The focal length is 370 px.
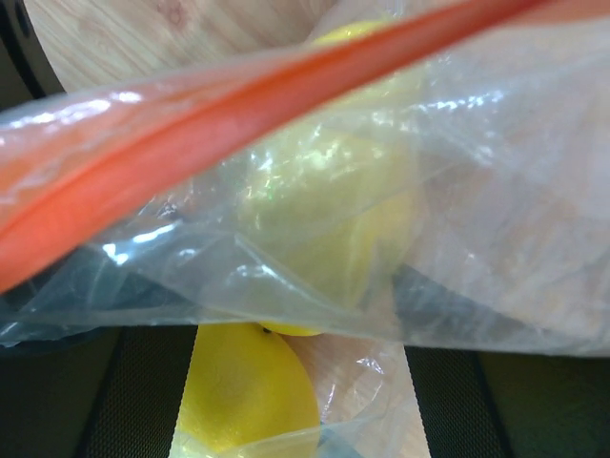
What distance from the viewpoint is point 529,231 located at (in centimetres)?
15.1

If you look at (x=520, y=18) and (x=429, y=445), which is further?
(x=520, y=18)

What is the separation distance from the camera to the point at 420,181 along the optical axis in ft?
0.519

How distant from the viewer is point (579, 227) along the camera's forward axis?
146mm

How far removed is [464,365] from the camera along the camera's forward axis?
86mm

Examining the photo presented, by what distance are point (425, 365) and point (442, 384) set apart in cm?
1.3

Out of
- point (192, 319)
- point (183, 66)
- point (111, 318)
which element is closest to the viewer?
point (111, 318)

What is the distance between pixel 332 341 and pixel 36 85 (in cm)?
15.1

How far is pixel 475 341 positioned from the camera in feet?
0.264

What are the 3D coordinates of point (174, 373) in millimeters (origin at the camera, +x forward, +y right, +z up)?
(115, -40, -46)

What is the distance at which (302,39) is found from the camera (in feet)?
0.530

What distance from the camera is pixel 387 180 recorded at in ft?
0.524

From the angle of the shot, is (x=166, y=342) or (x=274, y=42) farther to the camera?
(x=274, y=42)

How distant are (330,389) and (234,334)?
0.208 ft

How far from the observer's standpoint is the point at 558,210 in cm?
14.7

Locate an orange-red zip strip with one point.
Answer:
(191, 124)

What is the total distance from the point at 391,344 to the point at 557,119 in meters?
0.118

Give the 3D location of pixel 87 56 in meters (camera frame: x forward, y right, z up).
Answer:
(0.189, -0.111, 0.088)
